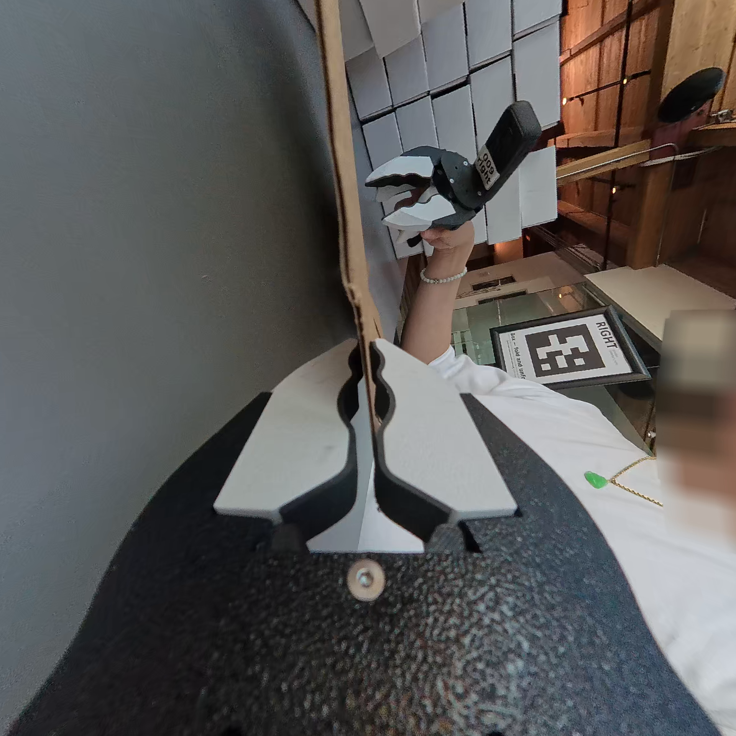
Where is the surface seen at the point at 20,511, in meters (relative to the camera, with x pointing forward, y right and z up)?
(0.068, -0.076, -0.031)

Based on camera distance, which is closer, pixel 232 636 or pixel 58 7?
pixel 232 636

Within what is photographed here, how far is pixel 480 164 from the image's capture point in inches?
14.54

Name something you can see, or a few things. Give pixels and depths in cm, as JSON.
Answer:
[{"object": "grey table", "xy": [159, 239], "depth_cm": 11.2}, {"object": "framed black-and-white marker sign", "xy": [565, 352], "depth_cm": 81.4}]

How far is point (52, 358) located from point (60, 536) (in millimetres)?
43

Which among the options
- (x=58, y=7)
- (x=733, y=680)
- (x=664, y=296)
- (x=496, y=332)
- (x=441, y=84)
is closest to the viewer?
(x=58, y=7)

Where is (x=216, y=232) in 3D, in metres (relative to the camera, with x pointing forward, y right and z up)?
(0.140, -0.069, 0.061)

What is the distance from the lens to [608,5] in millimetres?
4016

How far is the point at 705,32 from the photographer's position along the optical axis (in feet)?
8.59

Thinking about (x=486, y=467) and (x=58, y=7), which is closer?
(x=486, y=467)

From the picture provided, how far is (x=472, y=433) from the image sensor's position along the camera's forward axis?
8.0 centimetres

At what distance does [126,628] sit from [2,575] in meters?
0.04

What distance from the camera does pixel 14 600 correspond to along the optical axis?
0.07 m

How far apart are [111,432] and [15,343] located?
3.0 cm

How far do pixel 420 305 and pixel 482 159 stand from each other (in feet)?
0.71

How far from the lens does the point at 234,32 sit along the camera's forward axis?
7.17 inches

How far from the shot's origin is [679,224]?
342.1cm

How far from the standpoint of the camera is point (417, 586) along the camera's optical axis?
1.89 inches
